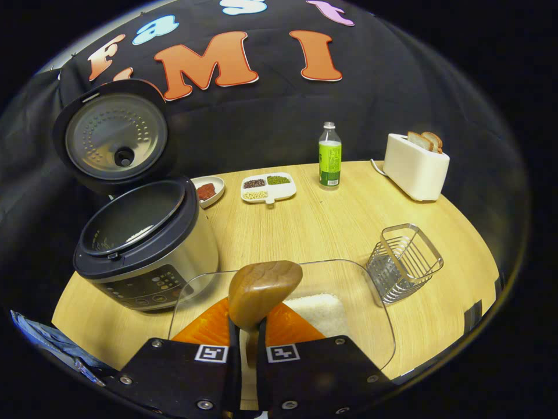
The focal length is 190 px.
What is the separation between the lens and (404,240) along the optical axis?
0.251 m

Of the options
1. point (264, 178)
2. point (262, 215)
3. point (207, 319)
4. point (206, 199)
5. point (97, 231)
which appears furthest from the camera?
point (264, 178)

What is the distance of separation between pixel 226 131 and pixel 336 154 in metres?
0.418

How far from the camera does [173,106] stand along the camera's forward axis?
51.6 cm

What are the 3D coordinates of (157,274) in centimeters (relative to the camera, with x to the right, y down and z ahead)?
(-13.1, 8.2, 15.9)

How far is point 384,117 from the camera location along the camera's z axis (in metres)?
0.607

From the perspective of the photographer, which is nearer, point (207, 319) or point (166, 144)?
point (207, 319)

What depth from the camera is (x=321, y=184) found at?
1.763 feet

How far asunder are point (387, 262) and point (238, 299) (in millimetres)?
207

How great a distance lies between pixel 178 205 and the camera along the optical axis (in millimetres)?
213

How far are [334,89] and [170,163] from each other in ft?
2.114

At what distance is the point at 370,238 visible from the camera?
35.3cm

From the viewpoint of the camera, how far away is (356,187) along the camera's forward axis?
1.739 feet

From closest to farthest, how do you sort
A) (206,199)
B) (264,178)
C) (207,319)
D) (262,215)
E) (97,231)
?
(207,319), (97,231), (262,215), (206,199), (264,178)

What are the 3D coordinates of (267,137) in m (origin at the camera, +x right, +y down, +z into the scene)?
(-0.036, -0.312, 0.656)

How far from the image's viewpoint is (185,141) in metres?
0.623

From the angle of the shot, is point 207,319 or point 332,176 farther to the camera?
point 332,176

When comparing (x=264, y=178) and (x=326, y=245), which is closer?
(x=326, y=245)

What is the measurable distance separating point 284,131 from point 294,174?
198mm

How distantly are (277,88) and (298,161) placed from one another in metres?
0.341

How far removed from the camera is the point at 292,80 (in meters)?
0.513

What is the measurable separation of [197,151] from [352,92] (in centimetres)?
68.8

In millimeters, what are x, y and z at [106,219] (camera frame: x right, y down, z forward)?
(-324, 19, 235)
